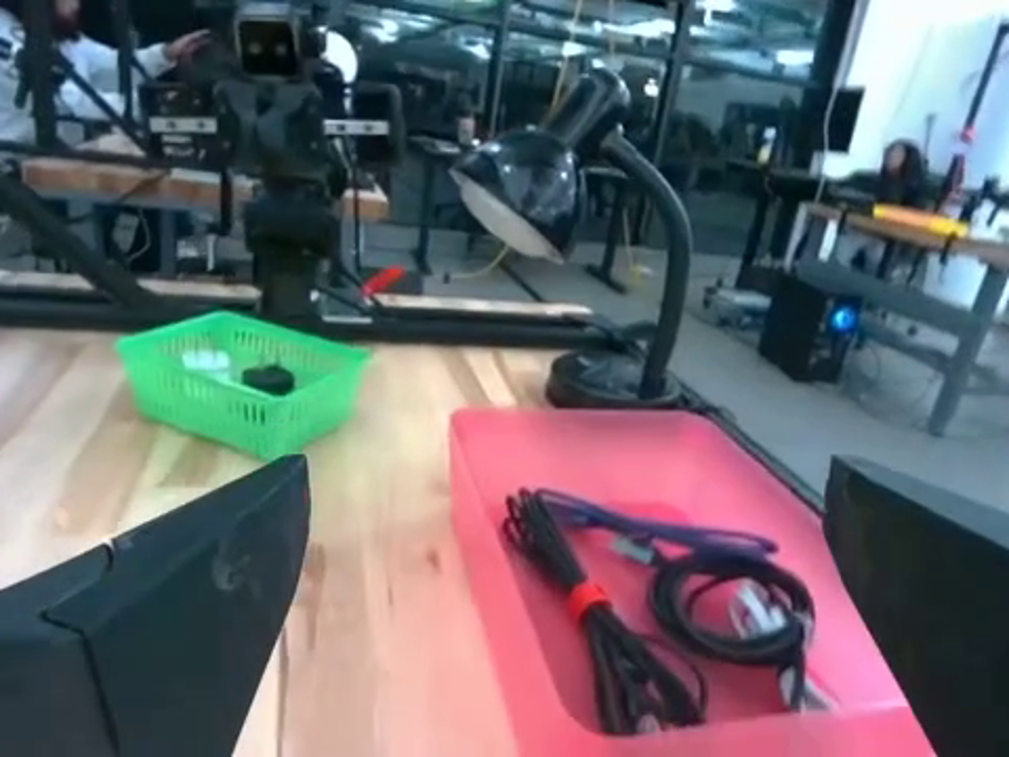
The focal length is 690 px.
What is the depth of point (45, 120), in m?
1.692
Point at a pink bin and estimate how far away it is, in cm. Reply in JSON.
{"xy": [650, 463], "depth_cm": 49.2}
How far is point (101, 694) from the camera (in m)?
0.059
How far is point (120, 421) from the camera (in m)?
0.501
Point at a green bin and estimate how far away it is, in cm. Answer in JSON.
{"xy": [200, 400], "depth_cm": 48.5}
